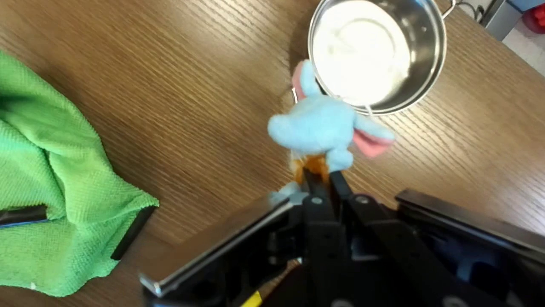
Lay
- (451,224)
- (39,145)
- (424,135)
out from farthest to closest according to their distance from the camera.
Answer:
(424,135) > (39,145) > (451,224)

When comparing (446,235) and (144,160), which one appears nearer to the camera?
(446,235)

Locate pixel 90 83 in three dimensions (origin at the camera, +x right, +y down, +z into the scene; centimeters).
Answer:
(-13.5, -5.3, 23.3)

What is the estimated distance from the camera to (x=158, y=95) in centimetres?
23.8

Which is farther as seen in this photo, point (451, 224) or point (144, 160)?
point (144, 160)

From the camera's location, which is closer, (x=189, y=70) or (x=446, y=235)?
(x=446, y=235)

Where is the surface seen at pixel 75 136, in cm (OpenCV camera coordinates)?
(-14.1, -1.3, 22.3)

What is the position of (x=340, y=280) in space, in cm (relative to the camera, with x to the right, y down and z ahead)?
(1.6, 3.0, 7.5)

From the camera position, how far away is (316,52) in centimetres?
24.3

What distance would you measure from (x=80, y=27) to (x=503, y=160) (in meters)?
0.35

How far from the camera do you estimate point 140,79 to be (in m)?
0.24

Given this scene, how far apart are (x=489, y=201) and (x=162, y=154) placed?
275mm

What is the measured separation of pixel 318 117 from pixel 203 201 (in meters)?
0.13

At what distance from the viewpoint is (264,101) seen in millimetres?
244

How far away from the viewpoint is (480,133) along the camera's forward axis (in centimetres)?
26.2

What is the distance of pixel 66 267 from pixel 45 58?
0.500 feet

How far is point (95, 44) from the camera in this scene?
0.23m

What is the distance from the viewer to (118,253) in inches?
9.24

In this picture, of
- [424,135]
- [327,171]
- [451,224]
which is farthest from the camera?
[424,135]

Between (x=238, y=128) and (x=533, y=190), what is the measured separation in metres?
0.26

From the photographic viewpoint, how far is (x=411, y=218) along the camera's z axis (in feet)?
0.41

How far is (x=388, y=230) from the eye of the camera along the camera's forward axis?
9.9 centimetres

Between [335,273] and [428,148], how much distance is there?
0.708 feet
